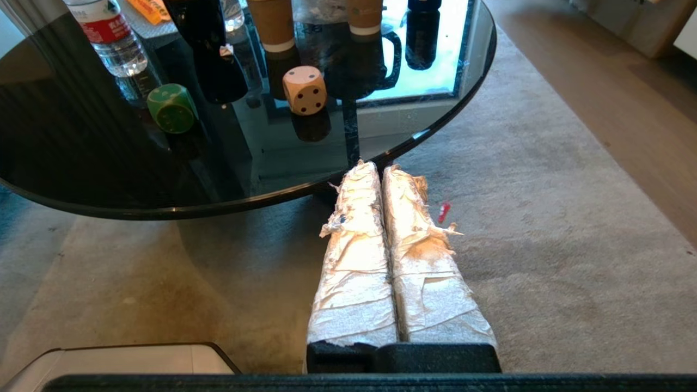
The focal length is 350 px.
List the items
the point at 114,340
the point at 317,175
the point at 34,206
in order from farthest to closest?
the point at 34,206 → the point at 114,340 → the point at 317,175

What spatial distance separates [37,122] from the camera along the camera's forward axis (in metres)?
0.529

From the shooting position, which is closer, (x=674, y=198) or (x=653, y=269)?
(x=653, y=269)

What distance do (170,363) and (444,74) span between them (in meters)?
0.568

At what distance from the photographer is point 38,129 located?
51.8cm

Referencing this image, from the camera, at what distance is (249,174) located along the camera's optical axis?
41.9cm

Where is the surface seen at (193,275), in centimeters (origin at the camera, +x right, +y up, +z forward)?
(-37.0, -18.4, 83.5)

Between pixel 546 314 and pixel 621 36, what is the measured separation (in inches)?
51.73

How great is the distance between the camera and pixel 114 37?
0.546 meters

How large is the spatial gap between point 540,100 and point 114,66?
3.960ft

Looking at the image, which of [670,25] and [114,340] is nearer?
[114,340]

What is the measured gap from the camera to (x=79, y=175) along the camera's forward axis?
0.442 m

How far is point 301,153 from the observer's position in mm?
439

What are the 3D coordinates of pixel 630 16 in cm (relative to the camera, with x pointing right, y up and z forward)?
(109.4, 70.4, 133.1)

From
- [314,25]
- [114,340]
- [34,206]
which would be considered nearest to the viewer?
[314,25]

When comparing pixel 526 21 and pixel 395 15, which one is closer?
pixel 395 15

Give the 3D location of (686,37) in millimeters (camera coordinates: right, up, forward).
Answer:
(1096, 520, 1117)

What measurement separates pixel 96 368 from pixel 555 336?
0.784 meters

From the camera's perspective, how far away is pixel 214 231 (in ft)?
3.002

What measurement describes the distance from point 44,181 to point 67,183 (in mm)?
32

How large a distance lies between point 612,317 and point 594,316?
0.116 ft

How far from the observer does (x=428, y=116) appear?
0.469 metres

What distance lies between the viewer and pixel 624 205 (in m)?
0.876
